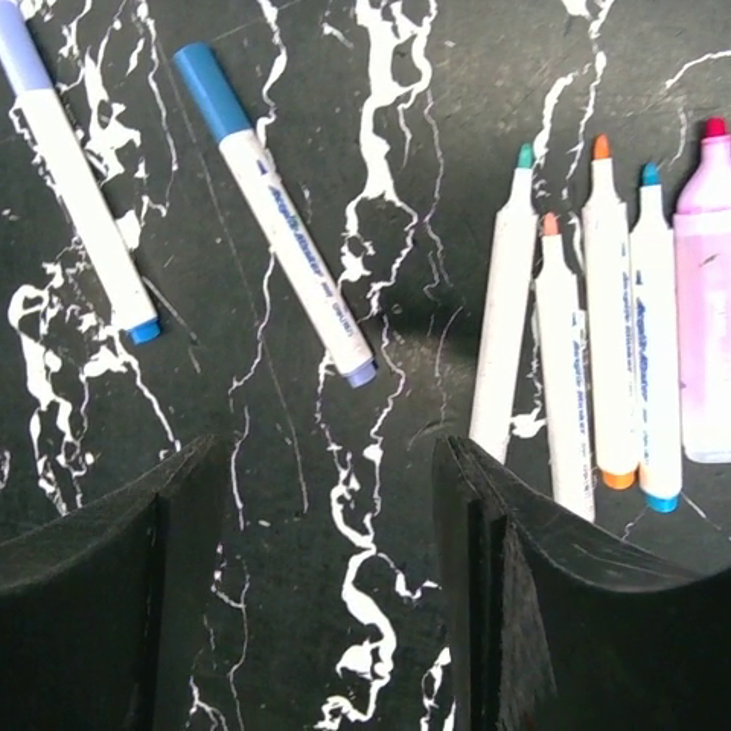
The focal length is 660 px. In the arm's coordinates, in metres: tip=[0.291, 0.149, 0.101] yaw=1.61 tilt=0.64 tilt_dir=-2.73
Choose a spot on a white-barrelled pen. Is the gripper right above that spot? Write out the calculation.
White-barrelled pen: at (559, 312)
Spot straight below the gripper: (401, 352)
Gap right in the image ≈ 0.052 m
Gap up in the image ≈ 0.018 m
Image right, in the arm's axes = (cos(yaw), sin(yaw)) = (cos(1.61), sin(1.61)) = (-0.039, 0.999)
Image up, in the arm's axes = (-sin(yaw), cos(yaw)) = (-0.999, -0.039)
Move = gap right × image right + gap up × image up = 0.052 × (-0.039, 0.999) + 0.018 × (-0.999, -0.039) = (-0.020, 0.051) m
New position = tip + move = (0.291, 0.149) + (-0.020, 0.051) = (0.271, 0.200) m
Distance to move = √((-0.020)² + 0.051²) = 0.055 m
Lined up (within 0.02 m)? 0.055 ≥ 0.02, so no
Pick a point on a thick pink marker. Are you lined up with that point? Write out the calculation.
Thick pink marker: at (721, 217)
Spot straight below the gripper: (401, 352)
Gap right in the image ≈ 0.093 m
Gap up in the image ≈ 0.049 m
Image right, in the arm's axes = (cos(yaw), sin(yaw)) = (cos(1.61), sin(1.61)) = (-0.039, 0.999)
Image up, in the arm's axes = (-sin(yaw), cos(yaw)) = (-0.999, -0.039)
Move = gap right × image right + gap up × image up = 0.093 × (-0.039, 0.999) + 0.049 × (-0.999, -0.039) = (-0.053, 0.091) m
New position = tip + move = (0.291, 0.149) + (-0.053, 0.091) = (0.238, 0.240) m
Distance to move = √((-0.053)² + 0.091²) = 0.105 m
Lined up (within 0.02 m)? 0.105 ≥ 0.02, so no
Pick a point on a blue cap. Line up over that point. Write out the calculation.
Blue cap: at (195, 60)
Spot straight below the gripper: (401, 352)
Gap right in the image ≈ -0.065 m
Gap up in the image ≈ 0.095 m
Image right, in the arm's axes = (cos(yaw), sin(yaw)) = (cos(1.61), sin(1.61)) = (-0.039, 0.999)
Image up, in the arm's axes = (-sin(yaw), cos(yaw)) = (-0.999, -0.039)
Move = gap right × image right + gap up × image up = -0.065 × (-0.039, 0.999) + 0.095 × (-0.999, -0.039) = (-0.092, -0.069) m
New position = tip + move = (0.291, 0.149) + (-0.092, -0.069) = (0.199, 0.080) m
Distance to move = √((-0.092)² + (-0.069)²) = 0.115 m
Already lined up (within 0.02 m)? 0.115 ≥ 0.02, so no
